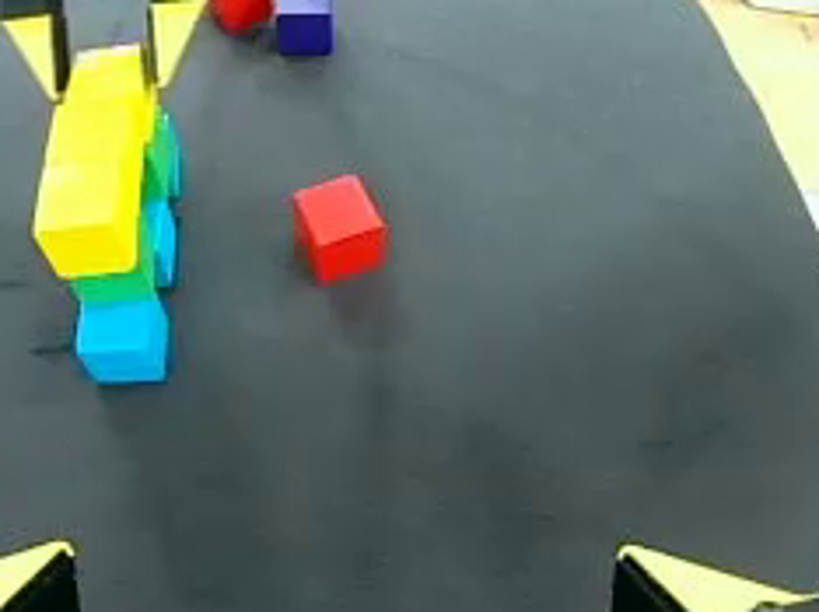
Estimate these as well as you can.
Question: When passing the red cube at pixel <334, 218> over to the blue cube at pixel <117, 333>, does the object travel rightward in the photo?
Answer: no

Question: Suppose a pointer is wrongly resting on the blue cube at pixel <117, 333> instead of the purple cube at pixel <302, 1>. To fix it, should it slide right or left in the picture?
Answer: right

